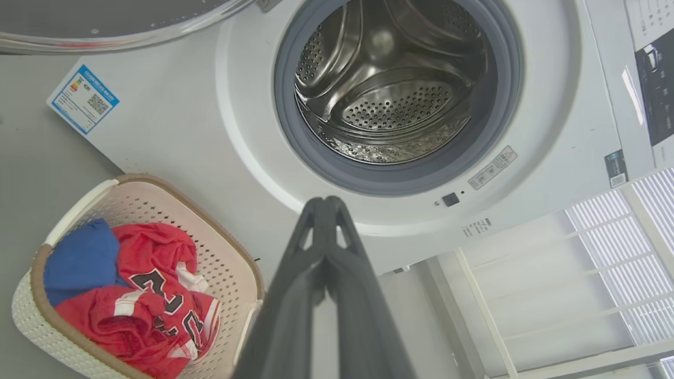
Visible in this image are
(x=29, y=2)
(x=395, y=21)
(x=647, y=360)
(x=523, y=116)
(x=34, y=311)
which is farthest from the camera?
(x=647, y=360)

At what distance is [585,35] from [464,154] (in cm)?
21.1

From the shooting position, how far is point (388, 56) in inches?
30.46

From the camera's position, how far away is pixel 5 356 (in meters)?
0.362

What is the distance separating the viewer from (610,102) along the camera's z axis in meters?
0.415

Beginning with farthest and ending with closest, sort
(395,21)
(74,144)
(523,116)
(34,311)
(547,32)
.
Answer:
1. (395,21)
2. (74,144)
3. (523,116)
4. (547,32)
5. (34,311)

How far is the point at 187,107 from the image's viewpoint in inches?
18.59

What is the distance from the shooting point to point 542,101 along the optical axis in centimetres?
43.3

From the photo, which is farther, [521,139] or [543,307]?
[543,307]

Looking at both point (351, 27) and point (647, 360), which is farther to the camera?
point (647, 360)

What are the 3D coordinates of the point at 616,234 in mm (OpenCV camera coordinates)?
(1358, 222, 1501)

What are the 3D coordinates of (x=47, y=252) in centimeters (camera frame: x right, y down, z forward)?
(-29.2, 6.4, 31.3)

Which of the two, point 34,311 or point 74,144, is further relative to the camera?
point 74,144

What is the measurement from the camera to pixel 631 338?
1430 millimetres

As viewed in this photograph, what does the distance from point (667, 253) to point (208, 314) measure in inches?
75.36

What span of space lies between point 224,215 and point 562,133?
1.849ft

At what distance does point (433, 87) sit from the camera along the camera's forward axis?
0.775 metres

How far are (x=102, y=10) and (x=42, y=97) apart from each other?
0.415 metres

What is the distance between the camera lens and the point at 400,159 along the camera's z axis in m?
0.562

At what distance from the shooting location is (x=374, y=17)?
28.73 inches

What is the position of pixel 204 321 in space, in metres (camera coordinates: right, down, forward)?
(-0.214, 0.213, 0.515)

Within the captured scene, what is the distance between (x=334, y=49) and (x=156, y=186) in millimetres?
523

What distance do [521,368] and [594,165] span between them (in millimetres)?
1690
